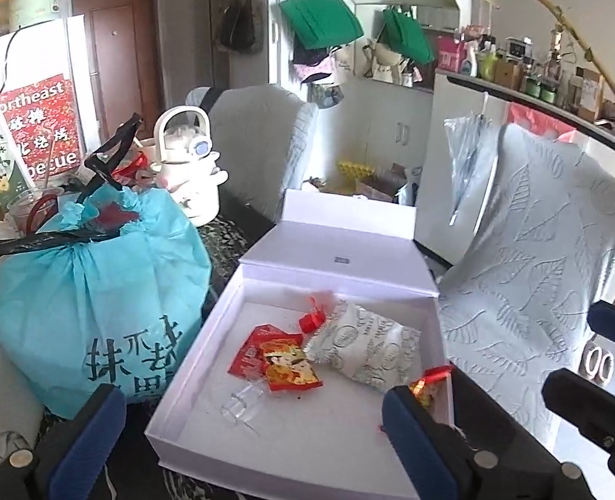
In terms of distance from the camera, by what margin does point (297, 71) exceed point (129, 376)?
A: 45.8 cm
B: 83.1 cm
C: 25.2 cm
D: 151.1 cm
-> D: 151.1 cm
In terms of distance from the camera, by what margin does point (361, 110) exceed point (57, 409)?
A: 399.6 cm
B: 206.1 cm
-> B: 206.1 cm
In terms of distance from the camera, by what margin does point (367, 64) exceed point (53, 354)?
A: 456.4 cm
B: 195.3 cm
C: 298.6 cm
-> B: 195.3 cm
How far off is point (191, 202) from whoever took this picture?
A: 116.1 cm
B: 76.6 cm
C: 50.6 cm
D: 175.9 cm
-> C: 50.6 cm
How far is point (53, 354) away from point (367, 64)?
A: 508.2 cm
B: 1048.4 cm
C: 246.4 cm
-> C: 246.4 cm
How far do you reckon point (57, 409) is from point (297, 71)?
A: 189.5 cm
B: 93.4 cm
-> A: 189.5 cm
